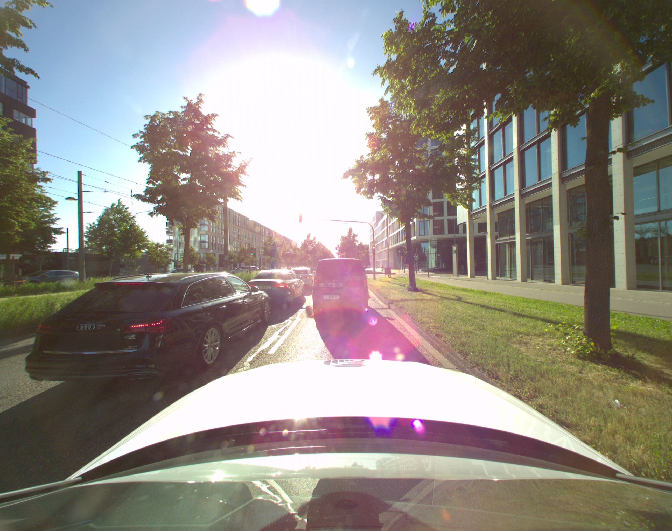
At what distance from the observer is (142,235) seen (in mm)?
24141

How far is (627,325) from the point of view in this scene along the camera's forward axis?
572 cm

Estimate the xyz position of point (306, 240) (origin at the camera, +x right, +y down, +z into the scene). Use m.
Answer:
(-9.32, -6.49, 69.31)

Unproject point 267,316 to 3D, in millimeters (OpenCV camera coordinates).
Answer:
(-1968, 1403, 6766)

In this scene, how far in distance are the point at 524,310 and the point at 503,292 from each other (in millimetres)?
6931

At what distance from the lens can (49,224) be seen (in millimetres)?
24915

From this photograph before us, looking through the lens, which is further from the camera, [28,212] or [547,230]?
[547,230]

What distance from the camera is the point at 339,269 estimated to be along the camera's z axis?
762cm

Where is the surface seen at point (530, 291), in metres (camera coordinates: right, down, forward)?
(10.27, 1.49, 13.62)

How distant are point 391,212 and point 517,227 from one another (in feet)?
44.0

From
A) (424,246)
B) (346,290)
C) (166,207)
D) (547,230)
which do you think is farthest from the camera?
(424,246)

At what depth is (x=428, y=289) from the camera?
48.8 ft

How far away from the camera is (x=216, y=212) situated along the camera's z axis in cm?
1624

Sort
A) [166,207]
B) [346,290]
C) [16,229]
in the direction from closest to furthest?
[346,290]
[166,207]
[16,229]

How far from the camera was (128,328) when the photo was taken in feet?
9.75

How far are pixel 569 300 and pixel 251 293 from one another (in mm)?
12436

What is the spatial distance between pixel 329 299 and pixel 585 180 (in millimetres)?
5974

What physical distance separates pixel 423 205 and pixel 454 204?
2.00m

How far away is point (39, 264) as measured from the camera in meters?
27.0

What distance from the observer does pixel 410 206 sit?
1330 centimetres

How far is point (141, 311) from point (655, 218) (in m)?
21.5

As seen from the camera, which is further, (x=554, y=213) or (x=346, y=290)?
(x=554, y=213)

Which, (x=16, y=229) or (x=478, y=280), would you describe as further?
(x=478, y=280)
